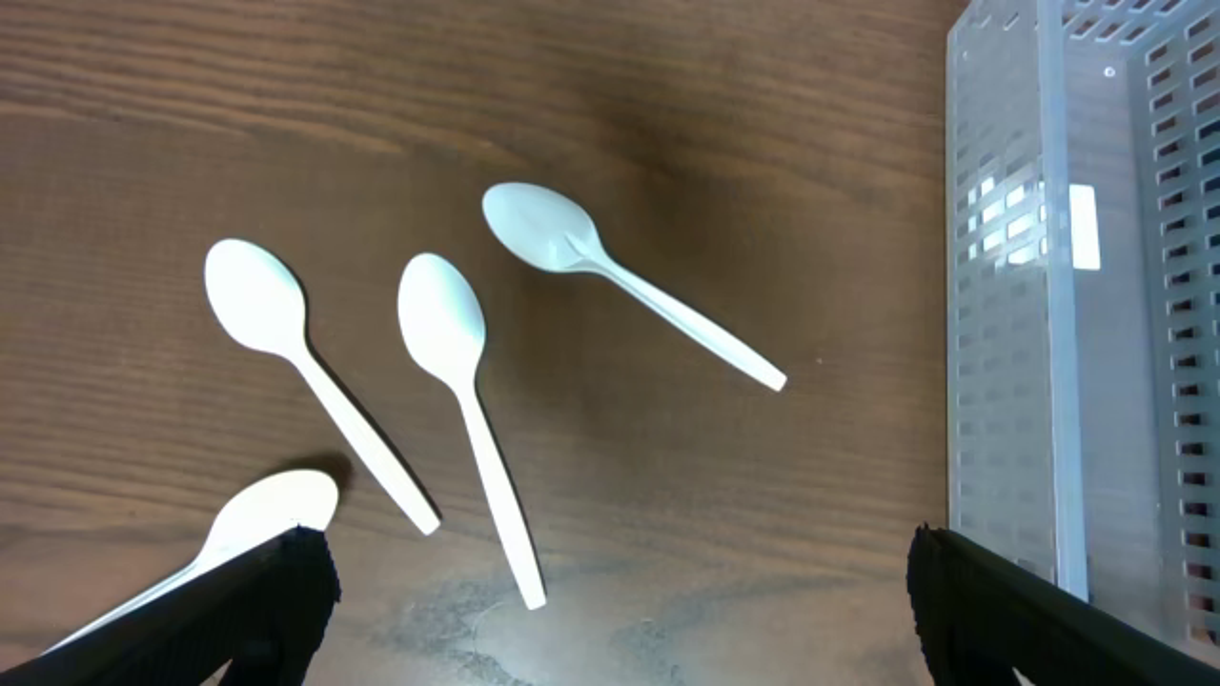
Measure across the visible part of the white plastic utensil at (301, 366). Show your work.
True size ≈ 13.7 cm
Edge pixels: (218, 242), (379, 483)
Apparent size = sqrt((379 - 218)^2 + (483 - 242)^2) = 290 px
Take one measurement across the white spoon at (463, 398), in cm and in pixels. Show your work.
True size ≈ 15.4 cm
Edge pixels: (422, 254), (515, 578)
Apparent size = sqrt((515 - 422)^2 + (578 - 254)^2) = 337 px
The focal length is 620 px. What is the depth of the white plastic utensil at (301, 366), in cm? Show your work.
Distance = focal length * true size / apparent size = 620 * 13.7 / 290 = 29.3 cm
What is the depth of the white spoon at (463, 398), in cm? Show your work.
Distance = focal length * true size / apparent size = 620 * 15.4 / 337 = 28.3 cm
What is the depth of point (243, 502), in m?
0.27
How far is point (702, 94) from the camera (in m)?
0.32
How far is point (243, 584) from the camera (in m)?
0.07
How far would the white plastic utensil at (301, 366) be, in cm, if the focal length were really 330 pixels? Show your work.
Distance = focal length * true size / apparent size = 330 * 13.7 / 290 = 15.6 cm
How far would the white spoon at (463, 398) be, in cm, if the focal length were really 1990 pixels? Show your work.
Distance = focal length * true size / apparent size = 1990 * 15.4 / 337 = 90.9 cm
